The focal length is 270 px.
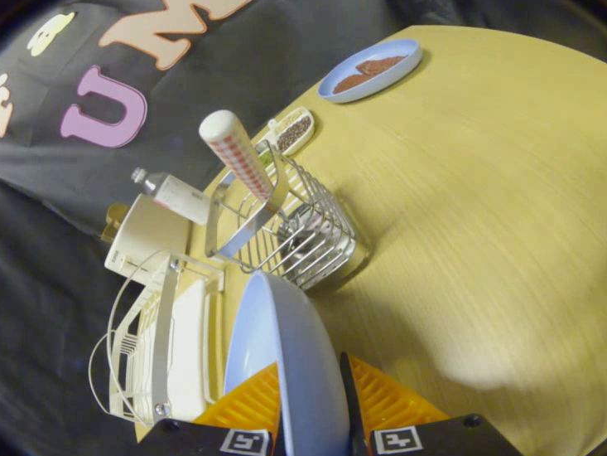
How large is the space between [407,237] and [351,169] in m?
0.121

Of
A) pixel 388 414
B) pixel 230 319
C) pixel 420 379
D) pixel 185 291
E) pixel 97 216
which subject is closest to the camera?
pixel 388 414

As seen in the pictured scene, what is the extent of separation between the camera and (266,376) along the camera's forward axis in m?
0.109

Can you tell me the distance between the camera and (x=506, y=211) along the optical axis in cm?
13.9

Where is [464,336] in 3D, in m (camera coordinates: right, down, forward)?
(0.090, 0.068, 0.121)

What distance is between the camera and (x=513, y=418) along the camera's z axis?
7.0cm

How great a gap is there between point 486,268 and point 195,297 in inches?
13.81

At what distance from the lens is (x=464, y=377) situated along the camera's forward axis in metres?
0.106

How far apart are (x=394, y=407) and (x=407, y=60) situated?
400mm

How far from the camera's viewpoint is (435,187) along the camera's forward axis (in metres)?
0.188

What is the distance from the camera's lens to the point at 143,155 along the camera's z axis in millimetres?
763

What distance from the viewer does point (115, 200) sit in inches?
32.55

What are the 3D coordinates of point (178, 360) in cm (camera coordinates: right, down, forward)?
(-18.4, 20.9, 31.4)

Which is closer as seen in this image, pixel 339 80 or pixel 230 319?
pixel 230 319

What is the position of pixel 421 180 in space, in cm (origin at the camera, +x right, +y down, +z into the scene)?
(9.5, -4.6, 20.2)

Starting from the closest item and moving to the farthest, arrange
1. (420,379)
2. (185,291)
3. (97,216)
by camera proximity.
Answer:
(420,379) < (185,291) < (97,216)

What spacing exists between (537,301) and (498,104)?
0.204 metres

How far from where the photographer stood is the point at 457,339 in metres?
0.122

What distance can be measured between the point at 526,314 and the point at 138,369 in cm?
64.8

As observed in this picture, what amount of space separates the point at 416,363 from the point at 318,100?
0.479 m

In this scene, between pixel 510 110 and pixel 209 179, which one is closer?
pixel 510 110

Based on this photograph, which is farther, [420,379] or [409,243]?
[409,243]

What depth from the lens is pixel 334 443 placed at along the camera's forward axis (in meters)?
0.061
